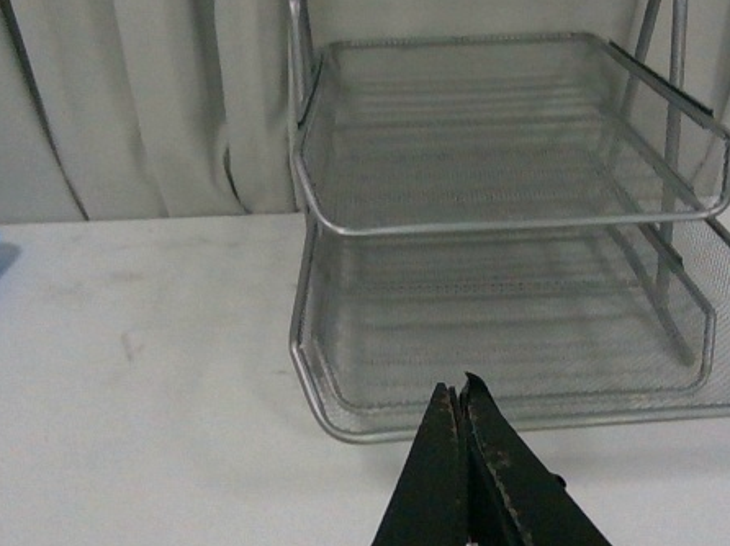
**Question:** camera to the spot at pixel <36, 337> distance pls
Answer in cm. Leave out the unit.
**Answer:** 55.5

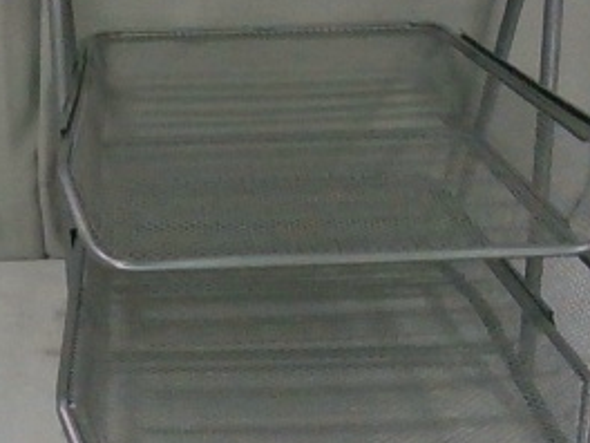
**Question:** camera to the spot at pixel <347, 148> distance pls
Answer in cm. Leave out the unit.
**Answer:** 74.3

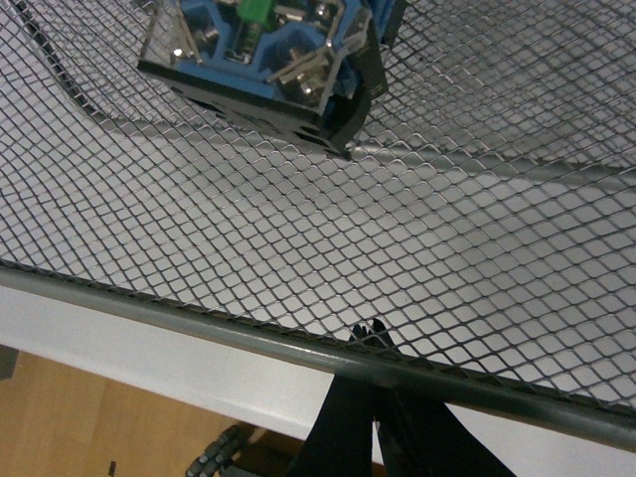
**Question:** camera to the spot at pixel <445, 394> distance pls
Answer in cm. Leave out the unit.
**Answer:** 7.3

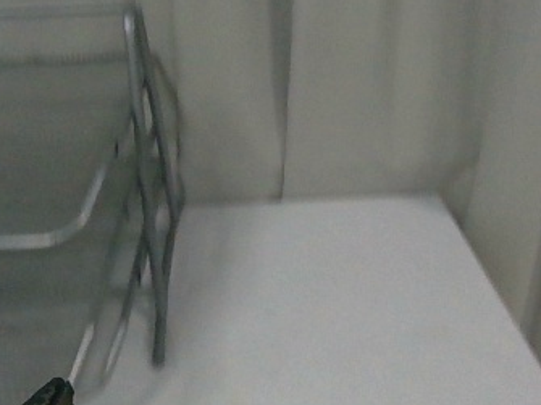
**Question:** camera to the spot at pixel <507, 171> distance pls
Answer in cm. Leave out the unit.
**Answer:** 68.5

